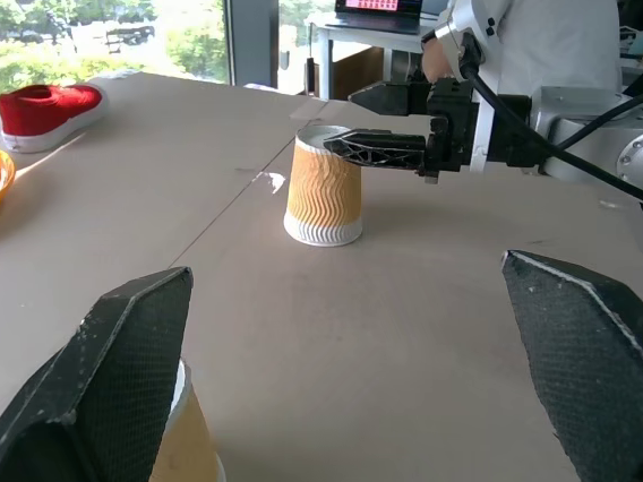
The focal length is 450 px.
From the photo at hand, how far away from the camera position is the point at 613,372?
66mm

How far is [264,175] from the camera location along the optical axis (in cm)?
48.8

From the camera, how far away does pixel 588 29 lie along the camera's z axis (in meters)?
0.88

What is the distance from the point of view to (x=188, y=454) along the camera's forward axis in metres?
0.17

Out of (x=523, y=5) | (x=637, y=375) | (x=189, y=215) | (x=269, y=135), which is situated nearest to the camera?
(x=637, y=375)

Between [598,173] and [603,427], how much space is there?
246mm

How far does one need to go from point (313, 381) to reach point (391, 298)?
10.1cm

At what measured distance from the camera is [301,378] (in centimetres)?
27.5

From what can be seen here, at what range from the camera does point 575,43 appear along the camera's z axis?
0.88 m

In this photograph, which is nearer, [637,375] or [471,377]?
[637,375]

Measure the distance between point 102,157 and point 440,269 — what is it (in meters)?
0.39

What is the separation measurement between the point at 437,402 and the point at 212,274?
0.620 ft

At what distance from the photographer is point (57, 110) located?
0.54 m

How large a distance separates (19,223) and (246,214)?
0.20 meters

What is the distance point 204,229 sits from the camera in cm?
40.0

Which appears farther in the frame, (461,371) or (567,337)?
(461,371)

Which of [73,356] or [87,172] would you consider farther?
[87,172]

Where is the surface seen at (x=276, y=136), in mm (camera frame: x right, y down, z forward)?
(-58, -135, 581)

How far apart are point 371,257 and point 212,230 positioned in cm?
14.3

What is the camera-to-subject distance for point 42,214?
39.6 cm

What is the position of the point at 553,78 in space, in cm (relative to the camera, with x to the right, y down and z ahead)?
(45.5, -32.0, 89.6)

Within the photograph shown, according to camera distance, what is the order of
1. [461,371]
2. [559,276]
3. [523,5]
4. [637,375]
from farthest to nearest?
[523,5], [461,371], [559,276], [637,375]

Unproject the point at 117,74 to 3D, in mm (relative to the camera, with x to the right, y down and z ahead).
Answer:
(-357, -293, 776)
